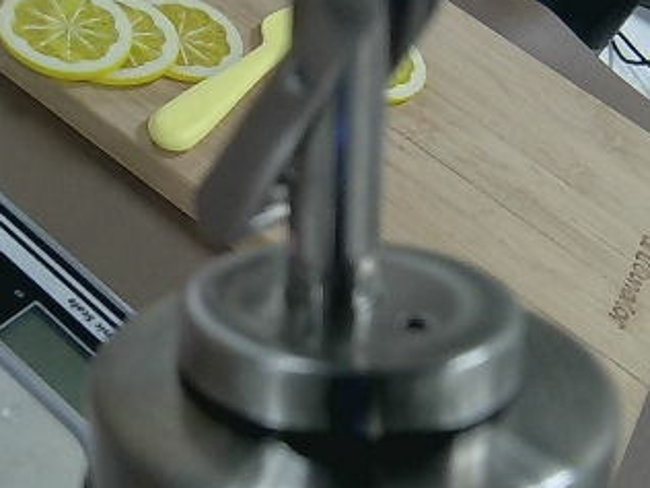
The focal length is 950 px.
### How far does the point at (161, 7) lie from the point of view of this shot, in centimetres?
Somewhere near 43.9 centimetres.

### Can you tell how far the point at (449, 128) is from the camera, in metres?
About 0.473 metres from the camera.

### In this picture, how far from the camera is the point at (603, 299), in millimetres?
Estimated at 436 millimetres.

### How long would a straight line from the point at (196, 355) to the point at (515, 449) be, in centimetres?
5.3 centimetres

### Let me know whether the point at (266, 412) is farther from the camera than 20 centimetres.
No

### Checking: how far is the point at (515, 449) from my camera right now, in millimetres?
Roughly 153 millimetres from the viewpoint.

